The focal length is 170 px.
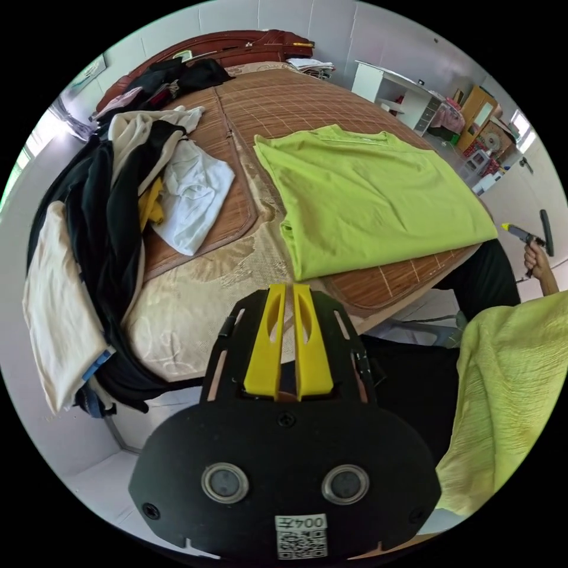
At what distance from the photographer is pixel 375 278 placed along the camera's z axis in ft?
0.70

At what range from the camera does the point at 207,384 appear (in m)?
0.06

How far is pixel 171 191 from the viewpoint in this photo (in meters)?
0.27

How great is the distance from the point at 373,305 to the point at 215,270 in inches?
8.71

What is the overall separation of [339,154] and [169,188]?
0.38 meters

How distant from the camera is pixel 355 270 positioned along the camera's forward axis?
216 millimetres

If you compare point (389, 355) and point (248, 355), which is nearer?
point (248, 355)

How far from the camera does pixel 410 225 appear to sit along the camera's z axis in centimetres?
23.3

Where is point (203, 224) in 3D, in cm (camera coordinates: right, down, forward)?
(-13.6, -10.8, 25.0)

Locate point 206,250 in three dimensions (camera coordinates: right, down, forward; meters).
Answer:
(-0.122, -0.059, 0.238)

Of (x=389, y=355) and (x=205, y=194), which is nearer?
(x=389, y=355)

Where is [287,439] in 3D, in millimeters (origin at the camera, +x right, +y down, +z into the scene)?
(1, 47, 40)

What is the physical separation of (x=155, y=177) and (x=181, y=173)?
6.0cm

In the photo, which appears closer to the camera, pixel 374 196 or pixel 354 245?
pixel 354 245

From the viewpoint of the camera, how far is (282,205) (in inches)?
10.52

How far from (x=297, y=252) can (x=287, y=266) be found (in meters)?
0.02

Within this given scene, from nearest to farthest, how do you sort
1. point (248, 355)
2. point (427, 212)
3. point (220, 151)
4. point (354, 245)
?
point (248, 355) → point (354, 245) → point (427, 212) → point (220, 151)

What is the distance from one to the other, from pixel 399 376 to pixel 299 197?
309 millimetres

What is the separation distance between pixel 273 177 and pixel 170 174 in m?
0.23

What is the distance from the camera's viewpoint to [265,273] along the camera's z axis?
205mm

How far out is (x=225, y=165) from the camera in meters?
0.29

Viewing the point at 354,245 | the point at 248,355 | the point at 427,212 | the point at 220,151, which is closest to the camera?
the point at 248,355

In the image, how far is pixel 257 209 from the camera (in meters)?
0.26
